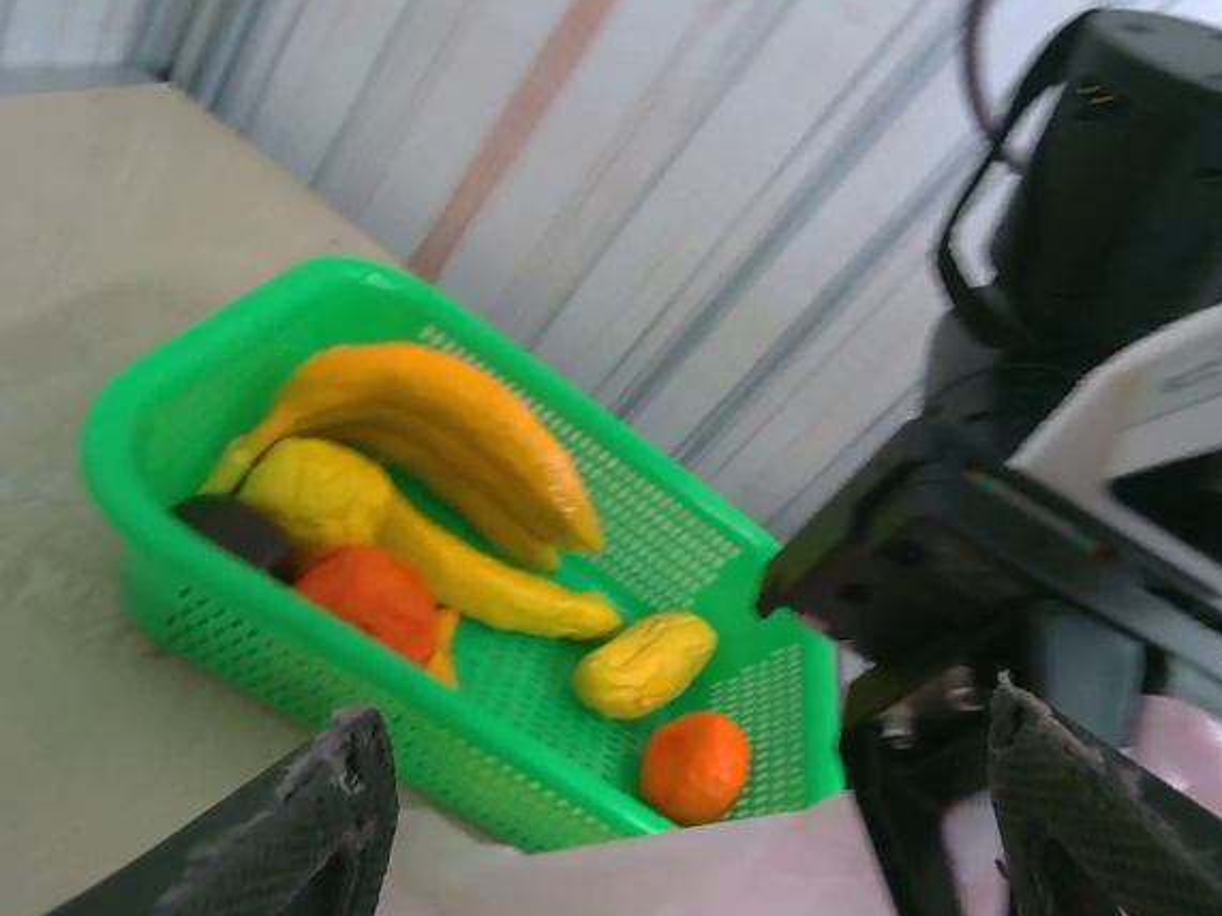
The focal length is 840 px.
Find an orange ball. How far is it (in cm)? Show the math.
Pixel: (696, 762)
Edges: (648, 743), (742, 790)
Size in the image = sqrt((742 - 648)^2 + (790 - 743)^2) = 105 px
Real size ≈ 5.7 cm
Depth = focal length * real size / size in the image = 840 * 5.7 / 105 = 45.6 cm
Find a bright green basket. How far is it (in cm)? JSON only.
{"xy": [540, 769], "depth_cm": 31.5}
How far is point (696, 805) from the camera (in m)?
0.44
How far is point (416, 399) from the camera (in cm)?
42.6
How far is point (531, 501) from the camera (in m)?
0.47
